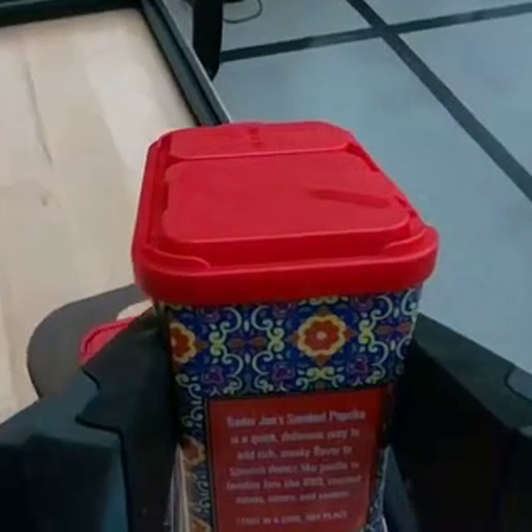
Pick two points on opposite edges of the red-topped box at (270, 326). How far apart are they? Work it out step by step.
Real span ≈ 3.8 cm
Endpoints: (165, 326), (414, 326)
Span in pixels = 414 − 165 = 249 px
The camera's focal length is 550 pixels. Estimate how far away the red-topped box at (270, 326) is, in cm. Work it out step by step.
Distance = focal length × real span / span in pixels = 550 × 3.8 / 249 = 8.4 cm
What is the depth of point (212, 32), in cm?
58.0
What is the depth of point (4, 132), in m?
0.419
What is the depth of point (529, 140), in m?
1.719
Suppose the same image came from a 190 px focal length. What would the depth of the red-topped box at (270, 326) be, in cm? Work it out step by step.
Distance = focal length × real span / span in pixels = 190 × 3.8 / 249 = 2.9 cm
